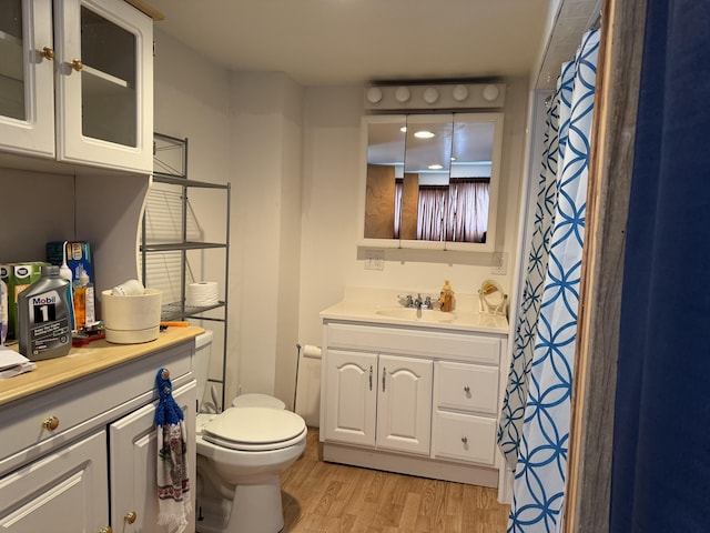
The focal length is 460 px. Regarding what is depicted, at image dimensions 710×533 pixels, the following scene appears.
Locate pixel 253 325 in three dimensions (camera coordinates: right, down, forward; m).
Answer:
(-0.63, 0.37, 2.84)

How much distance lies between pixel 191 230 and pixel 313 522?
5.25 ft

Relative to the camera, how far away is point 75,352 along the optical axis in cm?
137

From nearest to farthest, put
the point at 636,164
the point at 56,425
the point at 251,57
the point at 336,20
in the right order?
the point at 636,164 → the point at 56,425 → the point at 336,20 → the point at 251,57

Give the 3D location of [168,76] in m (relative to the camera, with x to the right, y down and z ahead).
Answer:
(-0.92, -0.93, 2.25)

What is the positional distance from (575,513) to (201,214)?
233 cm

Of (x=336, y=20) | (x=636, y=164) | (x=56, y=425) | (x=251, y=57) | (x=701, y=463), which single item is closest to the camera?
(x=701, y=463)

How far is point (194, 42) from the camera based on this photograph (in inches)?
91.9

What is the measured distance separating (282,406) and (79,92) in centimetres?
184

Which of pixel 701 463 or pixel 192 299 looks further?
pixel 192 299

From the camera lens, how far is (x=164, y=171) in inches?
89.7

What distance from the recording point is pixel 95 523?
1.31 m

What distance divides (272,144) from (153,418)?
1750 mm

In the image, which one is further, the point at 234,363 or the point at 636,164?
the point at 234,363

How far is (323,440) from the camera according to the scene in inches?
104

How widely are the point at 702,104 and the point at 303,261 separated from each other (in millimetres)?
2812

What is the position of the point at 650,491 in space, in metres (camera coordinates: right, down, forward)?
(0.28, 0.22, 0.44)

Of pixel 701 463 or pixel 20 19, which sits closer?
pixel 701 463

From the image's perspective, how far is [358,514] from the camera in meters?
2.22

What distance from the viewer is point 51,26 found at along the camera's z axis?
1.24 metres

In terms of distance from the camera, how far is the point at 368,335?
8.36 feet

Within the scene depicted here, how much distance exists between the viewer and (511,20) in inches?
76.9

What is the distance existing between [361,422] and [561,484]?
1612 mm
